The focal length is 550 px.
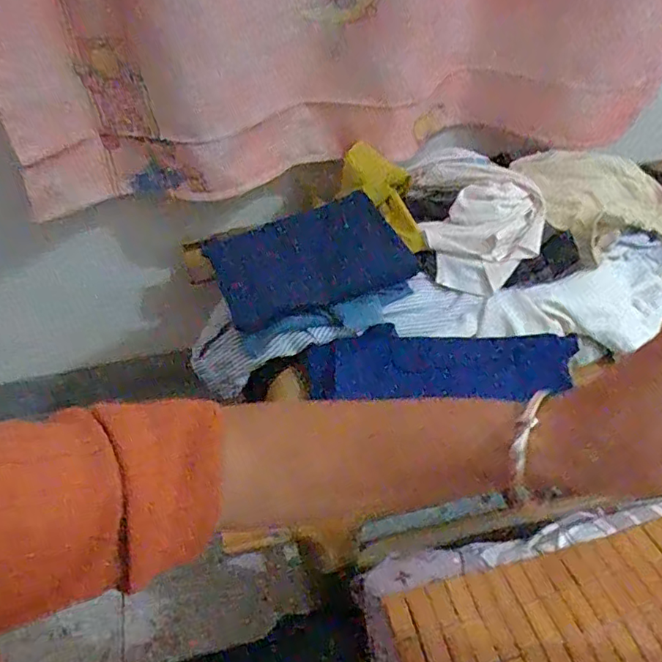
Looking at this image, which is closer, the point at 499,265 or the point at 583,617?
the point at 583,617

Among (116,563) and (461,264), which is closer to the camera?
(116,563)

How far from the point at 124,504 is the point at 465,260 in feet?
1.933

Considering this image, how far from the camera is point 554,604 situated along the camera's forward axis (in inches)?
20.92

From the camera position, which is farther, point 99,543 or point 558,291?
point 558,291

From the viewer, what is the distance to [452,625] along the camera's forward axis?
0.516 meters

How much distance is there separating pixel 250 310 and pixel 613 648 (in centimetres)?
52.3

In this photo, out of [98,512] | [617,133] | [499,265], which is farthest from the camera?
[617,133]

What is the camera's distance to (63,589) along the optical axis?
27.2 cm

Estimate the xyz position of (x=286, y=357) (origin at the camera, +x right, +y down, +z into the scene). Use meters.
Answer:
(-0.058, 0.035, 0.714)

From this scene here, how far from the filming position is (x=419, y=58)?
997 mm

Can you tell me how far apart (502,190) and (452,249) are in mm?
110

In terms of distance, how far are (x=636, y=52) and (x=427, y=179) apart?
470 mm

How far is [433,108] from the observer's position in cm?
101.4

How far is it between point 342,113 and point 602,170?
18.00 inches

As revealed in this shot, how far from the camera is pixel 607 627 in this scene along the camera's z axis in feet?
1.704

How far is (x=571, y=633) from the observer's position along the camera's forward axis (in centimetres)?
51.4

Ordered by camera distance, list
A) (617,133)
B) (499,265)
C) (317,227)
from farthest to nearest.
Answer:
(617,133) → (499,265) → (317,227)

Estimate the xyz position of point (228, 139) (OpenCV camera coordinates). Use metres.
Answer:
(-0.159, -0.297, 0.847)

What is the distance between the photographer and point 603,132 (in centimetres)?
101.3

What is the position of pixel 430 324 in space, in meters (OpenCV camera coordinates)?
(0.136, -0.009, 0.747)

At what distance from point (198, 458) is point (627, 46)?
3.522 ft
